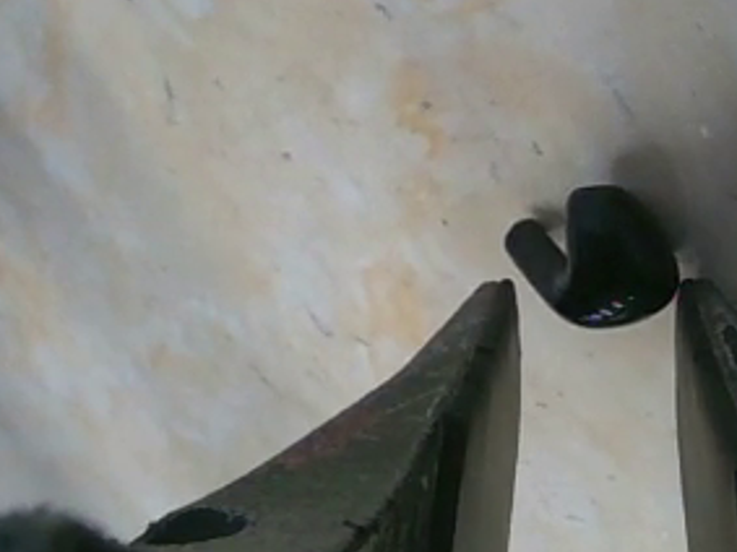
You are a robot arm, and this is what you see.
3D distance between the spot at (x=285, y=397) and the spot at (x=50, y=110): 8 centimetres
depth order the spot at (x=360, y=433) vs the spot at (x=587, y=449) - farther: the spot at (x=587, y=449)
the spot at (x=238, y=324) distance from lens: 26 centimetres
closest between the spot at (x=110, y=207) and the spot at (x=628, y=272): the spot at (x=628, y=272)
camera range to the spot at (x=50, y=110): 27 centimetres
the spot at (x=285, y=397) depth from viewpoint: 26 centimetres
